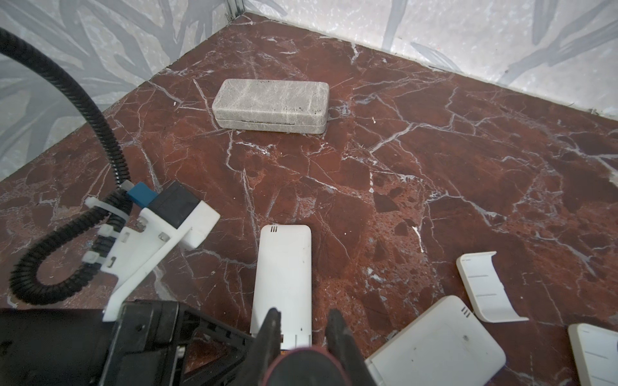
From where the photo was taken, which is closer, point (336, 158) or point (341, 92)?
point (336, 158)

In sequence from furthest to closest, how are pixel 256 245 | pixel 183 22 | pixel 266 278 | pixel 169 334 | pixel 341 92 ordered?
pixel 183 22
pixel 341 92
pixel 256 245
pixel 266 278
pixel 169 334

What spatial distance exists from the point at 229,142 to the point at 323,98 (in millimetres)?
144

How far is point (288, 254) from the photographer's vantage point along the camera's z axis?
21.5 centimetres

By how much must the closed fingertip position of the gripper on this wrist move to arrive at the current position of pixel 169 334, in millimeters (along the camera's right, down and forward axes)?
(-73, 24, 29)

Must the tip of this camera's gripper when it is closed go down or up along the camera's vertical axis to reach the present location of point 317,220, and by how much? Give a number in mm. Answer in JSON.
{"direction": "up", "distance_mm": 22}

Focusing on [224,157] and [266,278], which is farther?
[224,157]

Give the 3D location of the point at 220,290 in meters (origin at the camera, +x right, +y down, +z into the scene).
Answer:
(-0.082, 0.091, 0.220)

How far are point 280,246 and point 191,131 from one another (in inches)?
9.05

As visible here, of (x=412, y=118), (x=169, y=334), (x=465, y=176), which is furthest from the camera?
(x=412, y=118)

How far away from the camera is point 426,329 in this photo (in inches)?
7.08

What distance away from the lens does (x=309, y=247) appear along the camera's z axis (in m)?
0.220

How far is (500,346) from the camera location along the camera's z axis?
0.184 m

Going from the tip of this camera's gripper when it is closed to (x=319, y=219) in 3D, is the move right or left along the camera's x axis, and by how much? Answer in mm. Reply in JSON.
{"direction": "right", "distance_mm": 22}

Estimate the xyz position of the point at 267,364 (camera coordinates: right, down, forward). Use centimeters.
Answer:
(-1.0, 4.9, 6.6)

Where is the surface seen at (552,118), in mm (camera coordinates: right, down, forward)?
(343, -97, 296)

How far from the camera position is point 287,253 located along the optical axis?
216 mm

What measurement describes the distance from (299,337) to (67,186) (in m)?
0.361

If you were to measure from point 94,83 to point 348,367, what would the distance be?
584mm

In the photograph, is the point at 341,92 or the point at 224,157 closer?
the point at 224,157

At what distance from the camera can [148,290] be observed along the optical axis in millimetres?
225

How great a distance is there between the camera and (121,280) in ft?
0.493

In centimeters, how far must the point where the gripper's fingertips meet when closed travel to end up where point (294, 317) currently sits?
10.8

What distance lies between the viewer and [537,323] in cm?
19.0

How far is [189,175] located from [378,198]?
0.806 ft

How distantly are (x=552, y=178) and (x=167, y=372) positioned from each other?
0.406 metres

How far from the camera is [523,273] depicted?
0.209 metres
